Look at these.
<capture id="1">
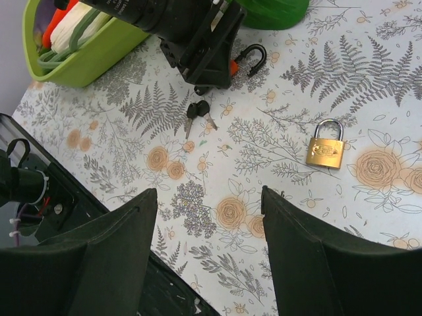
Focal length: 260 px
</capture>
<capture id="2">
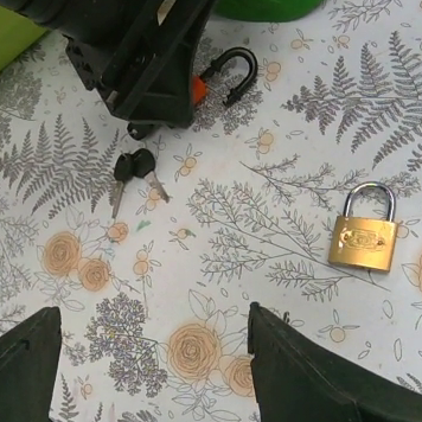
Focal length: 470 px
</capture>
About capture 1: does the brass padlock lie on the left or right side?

right

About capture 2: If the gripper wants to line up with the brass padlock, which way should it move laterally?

right

